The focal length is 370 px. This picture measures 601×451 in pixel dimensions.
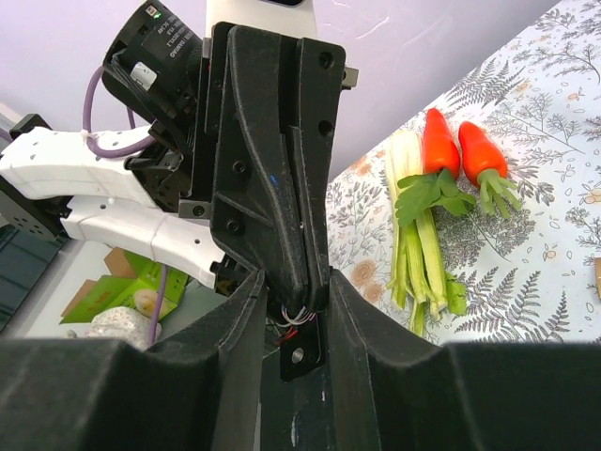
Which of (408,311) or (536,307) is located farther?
(408,311)

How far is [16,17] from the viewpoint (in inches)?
22.03

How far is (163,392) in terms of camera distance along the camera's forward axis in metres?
0.047

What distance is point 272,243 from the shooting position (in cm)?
14.3

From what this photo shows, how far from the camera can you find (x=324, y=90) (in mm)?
165

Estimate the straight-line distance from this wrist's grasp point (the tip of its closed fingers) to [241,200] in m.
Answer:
0.048

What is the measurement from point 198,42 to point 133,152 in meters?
0.126

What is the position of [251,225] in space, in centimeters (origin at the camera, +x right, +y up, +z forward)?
(-2.3, 0.2, 17.0)

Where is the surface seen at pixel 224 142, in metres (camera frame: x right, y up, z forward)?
(-0.035, 0.041, 0.171)

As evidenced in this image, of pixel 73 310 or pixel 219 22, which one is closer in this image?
pixel 219 22

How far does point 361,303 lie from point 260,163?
70mm

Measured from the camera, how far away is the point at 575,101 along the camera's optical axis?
408 millimetres

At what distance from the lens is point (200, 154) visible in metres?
0.187

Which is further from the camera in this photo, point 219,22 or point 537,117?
point 537,117

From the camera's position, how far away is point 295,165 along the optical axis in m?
0.152

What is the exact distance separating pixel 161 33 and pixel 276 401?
416mm

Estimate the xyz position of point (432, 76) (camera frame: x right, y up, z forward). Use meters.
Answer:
(0.228, 0.266, 0.636)

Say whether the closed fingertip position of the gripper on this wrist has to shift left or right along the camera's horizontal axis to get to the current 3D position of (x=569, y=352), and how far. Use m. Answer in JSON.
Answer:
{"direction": "right", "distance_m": 0.026}

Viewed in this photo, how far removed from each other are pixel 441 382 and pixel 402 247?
0.406m

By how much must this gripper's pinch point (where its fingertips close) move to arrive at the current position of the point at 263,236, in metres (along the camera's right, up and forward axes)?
(-0.014, 0.016, 0.005)

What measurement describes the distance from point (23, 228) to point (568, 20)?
29.62 inches

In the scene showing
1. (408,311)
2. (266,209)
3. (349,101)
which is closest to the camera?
(266,209)

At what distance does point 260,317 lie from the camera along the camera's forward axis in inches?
4.58

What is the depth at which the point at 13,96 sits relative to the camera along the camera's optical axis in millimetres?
633

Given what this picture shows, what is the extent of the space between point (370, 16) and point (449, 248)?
1.301ft

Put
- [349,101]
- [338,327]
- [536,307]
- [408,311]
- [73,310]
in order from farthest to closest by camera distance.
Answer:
[73,310]
[349,101]
[408,311]
[536,307]
[338,327]

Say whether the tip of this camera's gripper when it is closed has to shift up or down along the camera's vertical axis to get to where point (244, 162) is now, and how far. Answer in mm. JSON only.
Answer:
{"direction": "up", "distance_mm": 51}
